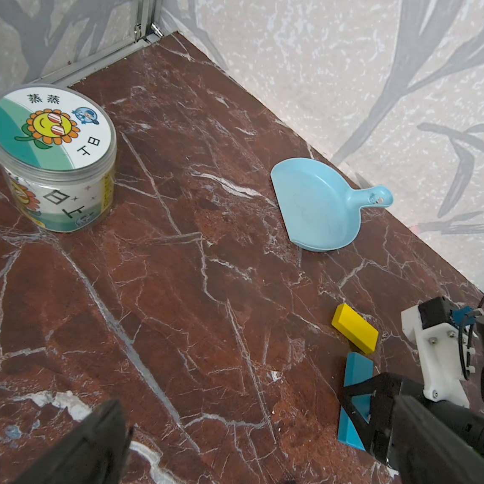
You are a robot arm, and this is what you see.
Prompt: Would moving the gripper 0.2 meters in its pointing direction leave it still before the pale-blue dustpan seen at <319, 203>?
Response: Yes.

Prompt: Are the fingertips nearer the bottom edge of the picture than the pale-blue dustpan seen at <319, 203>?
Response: Yes.

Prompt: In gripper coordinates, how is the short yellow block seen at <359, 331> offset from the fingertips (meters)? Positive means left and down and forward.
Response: [-0.130, 0.162, 0.219]

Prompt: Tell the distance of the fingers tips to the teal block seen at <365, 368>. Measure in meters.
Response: 0.291

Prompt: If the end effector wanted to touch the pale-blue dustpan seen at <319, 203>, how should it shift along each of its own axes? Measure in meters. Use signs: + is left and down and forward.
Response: [-0.099, 0.050, 0.368]

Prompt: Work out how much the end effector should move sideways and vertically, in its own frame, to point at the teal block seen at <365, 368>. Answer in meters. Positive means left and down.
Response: [-0.130, 0.184]

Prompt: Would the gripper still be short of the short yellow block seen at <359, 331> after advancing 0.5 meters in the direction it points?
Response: No.

